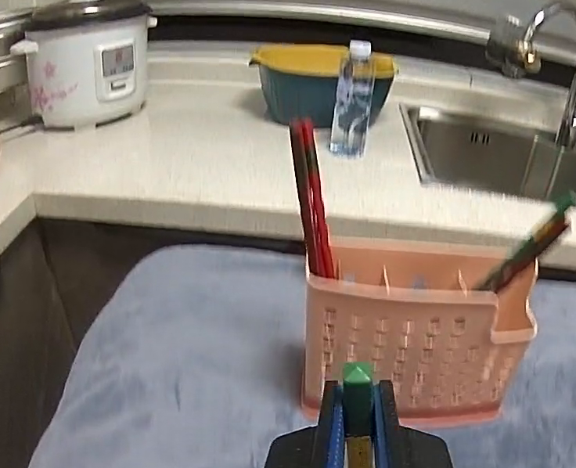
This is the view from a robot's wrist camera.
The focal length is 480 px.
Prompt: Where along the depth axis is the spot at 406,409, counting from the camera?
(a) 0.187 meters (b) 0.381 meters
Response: (b) 0.381 meters

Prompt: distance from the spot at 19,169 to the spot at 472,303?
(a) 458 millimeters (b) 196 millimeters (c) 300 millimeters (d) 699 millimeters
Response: (d) 699 millimeters

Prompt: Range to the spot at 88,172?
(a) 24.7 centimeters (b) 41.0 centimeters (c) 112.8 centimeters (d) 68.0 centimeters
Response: (d) 68.0 centimeters

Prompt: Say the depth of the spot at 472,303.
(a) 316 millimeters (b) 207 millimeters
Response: (a) 316 millimeters

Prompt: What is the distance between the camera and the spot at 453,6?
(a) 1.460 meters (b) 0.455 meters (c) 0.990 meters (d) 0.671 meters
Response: (c) 0.990 meters

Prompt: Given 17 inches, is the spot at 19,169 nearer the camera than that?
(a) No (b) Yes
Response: (a) No

